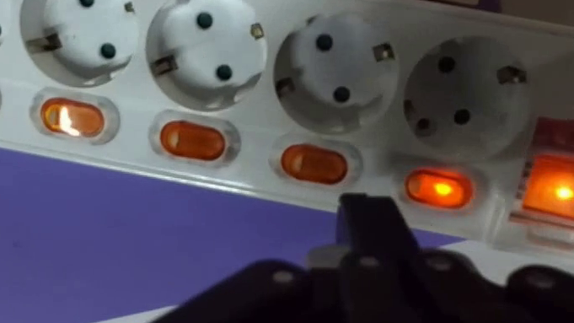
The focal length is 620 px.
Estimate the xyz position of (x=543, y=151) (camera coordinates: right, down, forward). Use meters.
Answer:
(0.085, -0.003, 0.211)

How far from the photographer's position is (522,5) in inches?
9.32

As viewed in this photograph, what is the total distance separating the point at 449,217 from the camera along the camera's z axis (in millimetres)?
219

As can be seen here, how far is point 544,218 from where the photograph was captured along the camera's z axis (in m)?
0.22

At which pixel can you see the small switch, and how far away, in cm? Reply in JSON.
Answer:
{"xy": [437, 189], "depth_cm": 21.5}

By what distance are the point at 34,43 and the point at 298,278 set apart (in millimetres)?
141

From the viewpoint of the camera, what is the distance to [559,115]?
0.679ft

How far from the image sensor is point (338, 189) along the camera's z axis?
218 millimetres

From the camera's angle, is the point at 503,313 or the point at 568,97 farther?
the point at 568,97

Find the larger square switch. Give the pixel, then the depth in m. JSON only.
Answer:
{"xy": [564, 189], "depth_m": 0.214}

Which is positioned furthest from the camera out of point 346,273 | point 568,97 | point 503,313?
point 568,97

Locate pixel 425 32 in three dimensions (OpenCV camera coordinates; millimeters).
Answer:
(44, -41, 201)

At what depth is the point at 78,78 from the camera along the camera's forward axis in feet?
0.71

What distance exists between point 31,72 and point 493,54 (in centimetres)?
15.6

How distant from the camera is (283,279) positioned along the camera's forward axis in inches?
4.67

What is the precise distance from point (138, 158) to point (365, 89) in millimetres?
84

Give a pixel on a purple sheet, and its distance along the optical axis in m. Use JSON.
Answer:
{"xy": [70, 232], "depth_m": 0.264}

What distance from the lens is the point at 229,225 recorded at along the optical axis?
0.854 ft

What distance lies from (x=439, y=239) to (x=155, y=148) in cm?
12.2

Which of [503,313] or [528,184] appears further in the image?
[528,184]
